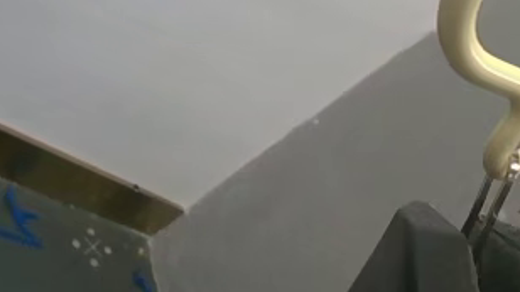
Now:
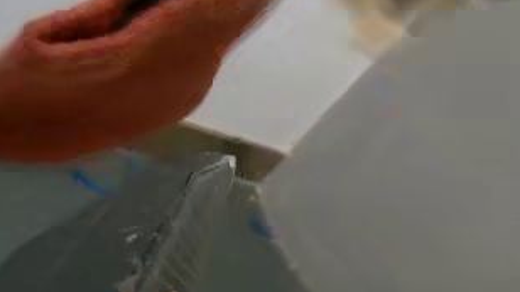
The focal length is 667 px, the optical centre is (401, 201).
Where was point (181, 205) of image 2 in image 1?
on the gripper
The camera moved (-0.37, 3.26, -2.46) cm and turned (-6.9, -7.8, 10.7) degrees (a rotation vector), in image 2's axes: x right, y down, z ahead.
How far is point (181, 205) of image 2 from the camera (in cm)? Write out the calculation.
In image 1: it moves with the camera, so can't triangulate
Depth by eye ≈ 7.7 cm
